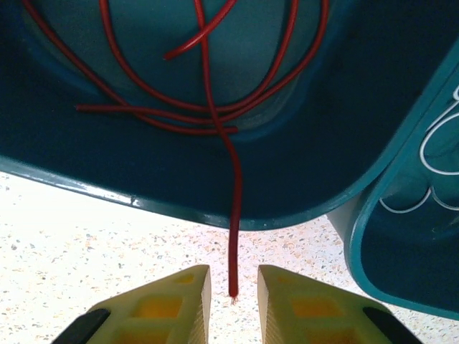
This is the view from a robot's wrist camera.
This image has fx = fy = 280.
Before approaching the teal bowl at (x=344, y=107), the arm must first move 4.7 cm to the right and 4.5 cm up.
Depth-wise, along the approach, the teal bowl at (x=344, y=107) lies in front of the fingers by 5.2 cm.
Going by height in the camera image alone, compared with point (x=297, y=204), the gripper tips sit lower.
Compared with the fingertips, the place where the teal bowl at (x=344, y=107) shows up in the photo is higher.
